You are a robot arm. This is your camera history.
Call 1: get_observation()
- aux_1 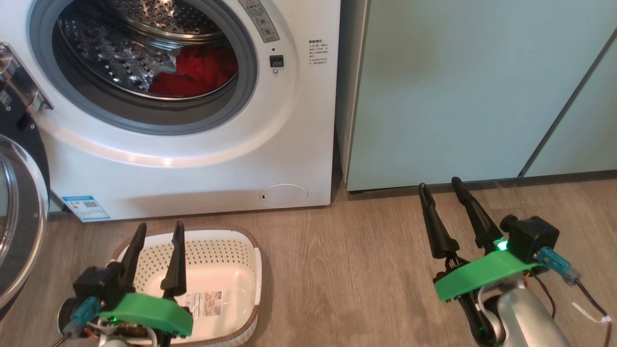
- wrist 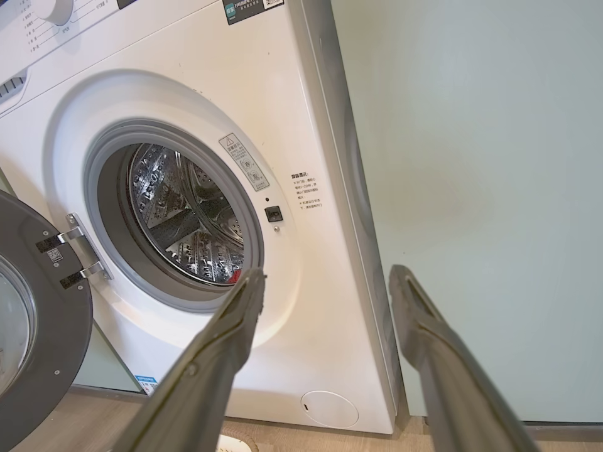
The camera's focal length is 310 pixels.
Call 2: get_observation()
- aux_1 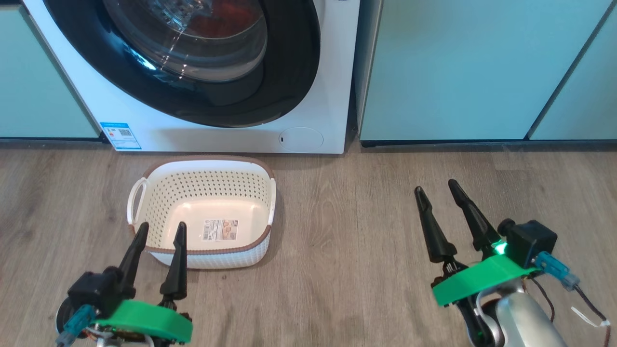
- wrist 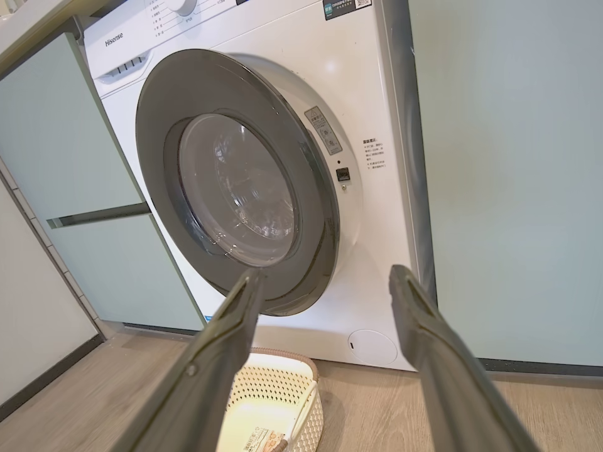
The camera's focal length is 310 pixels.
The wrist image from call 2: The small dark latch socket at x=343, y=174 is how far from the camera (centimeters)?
54.0
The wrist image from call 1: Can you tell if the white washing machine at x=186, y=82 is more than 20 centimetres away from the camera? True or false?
true
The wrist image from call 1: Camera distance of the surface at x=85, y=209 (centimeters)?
56.3
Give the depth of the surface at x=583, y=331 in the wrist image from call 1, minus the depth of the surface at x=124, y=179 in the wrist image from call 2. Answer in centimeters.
-41.3
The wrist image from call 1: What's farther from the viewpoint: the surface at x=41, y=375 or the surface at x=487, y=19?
surface at x=41, y=375
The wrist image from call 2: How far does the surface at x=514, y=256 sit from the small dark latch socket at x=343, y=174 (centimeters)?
31.5
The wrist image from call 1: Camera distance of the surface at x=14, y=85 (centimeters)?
47.9
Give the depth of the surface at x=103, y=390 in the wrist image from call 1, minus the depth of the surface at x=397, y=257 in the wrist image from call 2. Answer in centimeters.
45.8
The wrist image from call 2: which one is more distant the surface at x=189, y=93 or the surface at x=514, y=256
surface at x=189, y=93
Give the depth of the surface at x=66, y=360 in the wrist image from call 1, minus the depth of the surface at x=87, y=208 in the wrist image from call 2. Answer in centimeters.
-34.0
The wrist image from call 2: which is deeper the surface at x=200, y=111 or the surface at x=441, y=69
surface at x=200, y=111
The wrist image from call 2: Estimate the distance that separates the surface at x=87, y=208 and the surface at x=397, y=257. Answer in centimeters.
87.2
